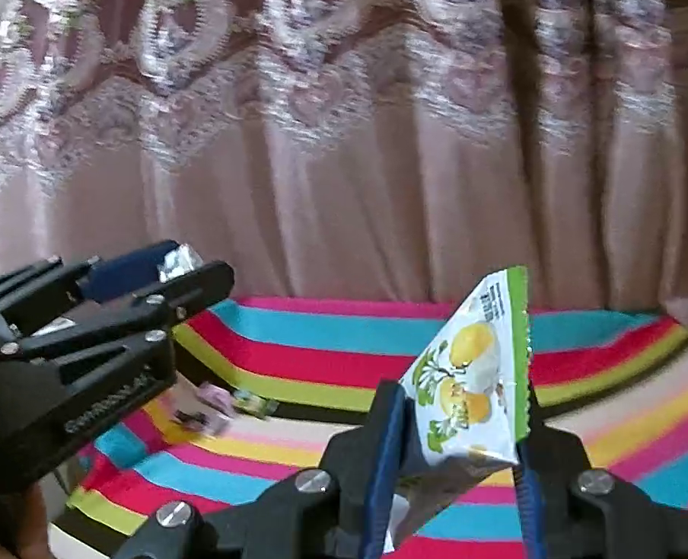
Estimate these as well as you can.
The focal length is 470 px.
Q1. Nearer to camera: the spot at pixel x=609, y=537, or the spot at pixel x=485, y=448?
A1. I'd say the spot at pixel x=609, y=537.

Q2. Could you tell me how far apart the spot at pixel x=489, y=419 and the spot at pixel x=619, y=386 really are? I need it in millimeters.
A2. About 607 mm.

Q3. At which pixel can you see a striped tablecloth, and how far away, in millimeters?
A3. x=640, y=394, 514 mm

Q4. Locate the pink patterned curtain and estimate the distance from the camera (millimeters).
A4. x=526, y=105, 616 mm

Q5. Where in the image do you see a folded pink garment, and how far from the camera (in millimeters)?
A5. I don't see a folded pink garment.

